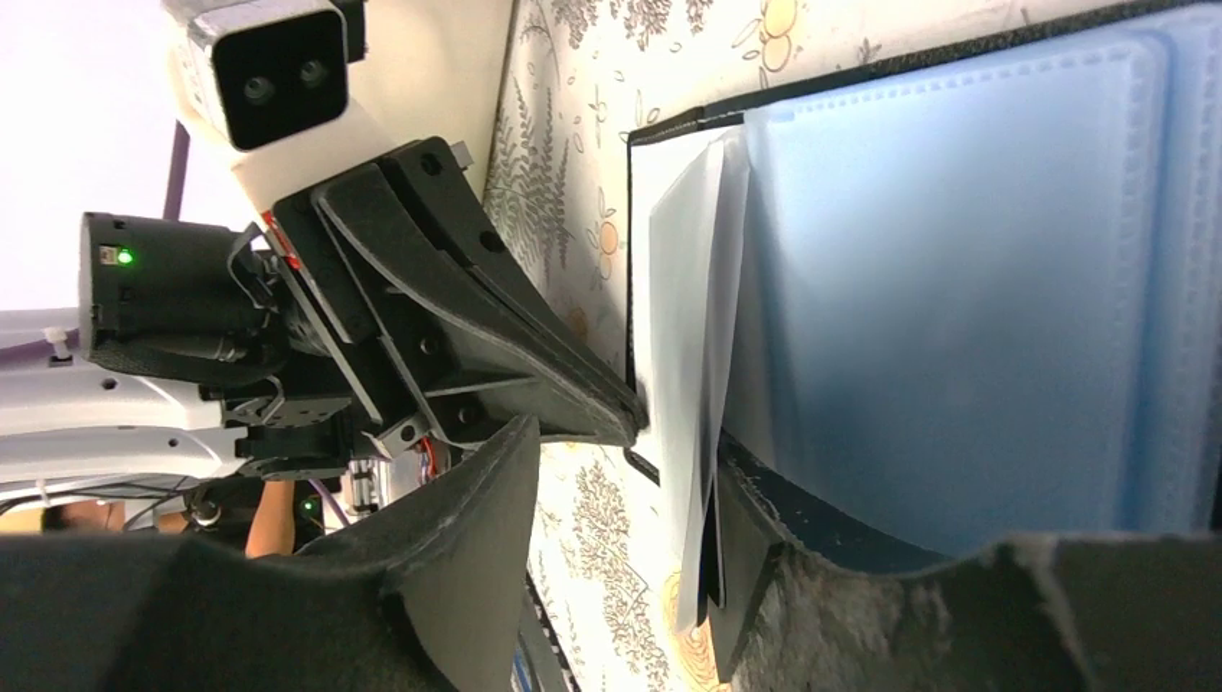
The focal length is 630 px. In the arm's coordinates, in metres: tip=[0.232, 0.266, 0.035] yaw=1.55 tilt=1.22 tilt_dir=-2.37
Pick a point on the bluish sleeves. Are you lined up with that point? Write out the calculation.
Bluish sleeves: pixel (950, 287)
Spot straight below the gripper: (663, 422)
Gap right in the picture ≈ 0.066 m
Gap up in the picture ≈ 0.035 m
Picture right, in the arm's axes = (cos(yaw), sin(yaw)) = (cos(1.55), sin(1.55)) = (0.021, 1.000)
Picture up, in the arm's axes = (-sin(yaw), cos(yaw)) = (-1.000, 0.021)
Move = gap right × picture right + gap up × picture up = 0.066 × (0.021, 1.000) + 0.035 × (-1.000, 0.021) = (-0.034, 0.067) m
New position = tip + move = (0.232, 0.266) + (-0.034, 0.067) = (0.198, 0.333) m
Length of the move = √((-0.034)² + 0.067²) = 0.075 m
Lined up (within 0.02 m)? 0.075 ≥ 0.02, so no
